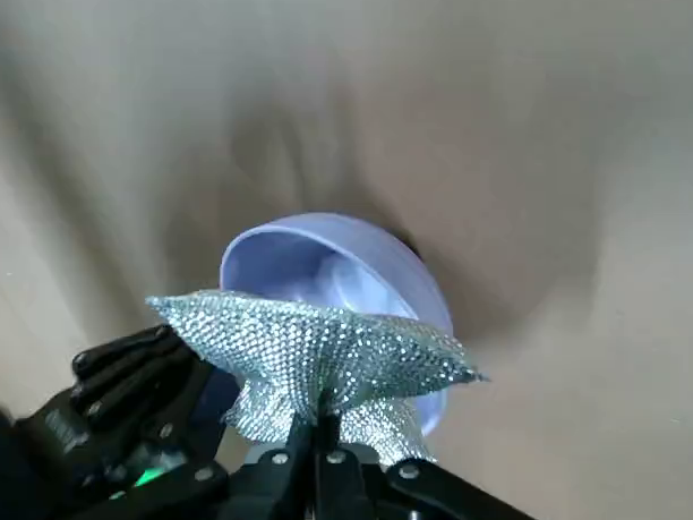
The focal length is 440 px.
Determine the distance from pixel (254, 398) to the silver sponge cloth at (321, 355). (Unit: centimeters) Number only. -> 4.9
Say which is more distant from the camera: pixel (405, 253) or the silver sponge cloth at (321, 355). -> pixel (405, 253)
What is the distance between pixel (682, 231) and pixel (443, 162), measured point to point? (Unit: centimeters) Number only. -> 10.3
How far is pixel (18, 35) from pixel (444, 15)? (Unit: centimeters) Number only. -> 30.3
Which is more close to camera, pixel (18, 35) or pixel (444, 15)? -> pixel (444, 15)
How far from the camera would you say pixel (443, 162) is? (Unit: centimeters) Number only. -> 21.1
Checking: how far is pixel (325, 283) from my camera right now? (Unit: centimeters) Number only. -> 27.5
